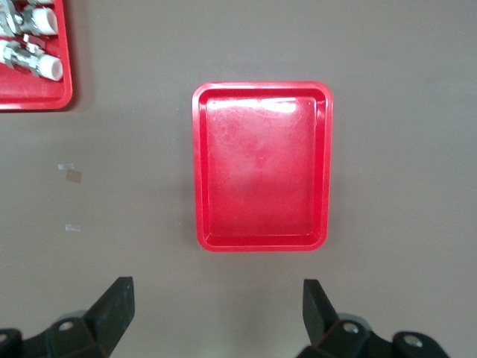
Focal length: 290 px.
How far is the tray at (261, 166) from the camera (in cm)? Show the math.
Actual span: about 32.9 cm
Opposite edges: (262, 82), (263, 250)
Span in the image = sqrt((263 - 262)^2 + (250 - 82)^2) = 168 px
Depth = focal length * actual span / span in the image = 290 * 32.9 / 168 = 56.8 cm
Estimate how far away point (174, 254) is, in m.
0.62
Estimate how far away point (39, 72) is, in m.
0.51
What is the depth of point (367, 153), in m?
0.58
